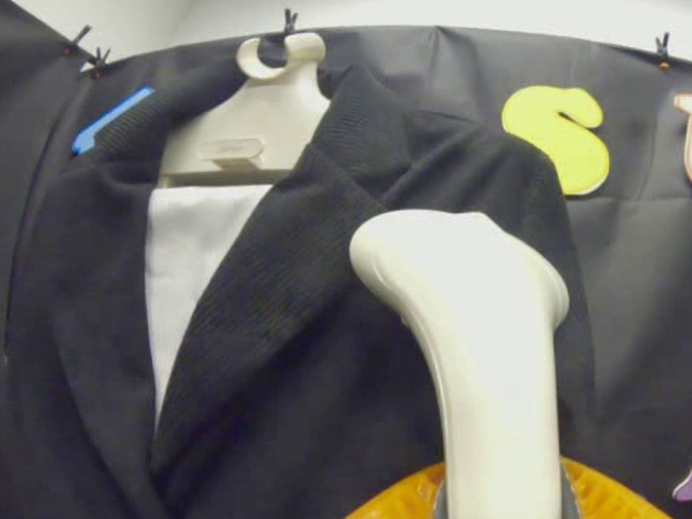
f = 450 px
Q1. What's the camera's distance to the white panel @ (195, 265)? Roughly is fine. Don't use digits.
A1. Two hundred thirty-eight millimetres.

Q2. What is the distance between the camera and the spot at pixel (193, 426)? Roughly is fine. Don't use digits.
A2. One hundred eighty-four millimetres.

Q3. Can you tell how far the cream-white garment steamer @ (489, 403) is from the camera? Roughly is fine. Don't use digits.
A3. One hundred eight millimetres.

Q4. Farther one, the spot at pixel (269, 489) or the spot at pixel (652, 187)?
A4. The spot at pixel (652, 187).

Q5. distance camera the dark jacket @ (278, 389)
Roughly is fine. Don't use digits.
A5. One hundred ninety-one millimetres.

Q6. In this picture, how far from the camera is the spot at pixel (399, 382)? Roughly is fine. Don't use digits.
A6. One hundred eighty-nine millimetres.

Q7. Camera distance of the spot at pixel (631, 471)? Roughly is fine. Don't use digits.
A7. Five hundred twenty-six millimetres.

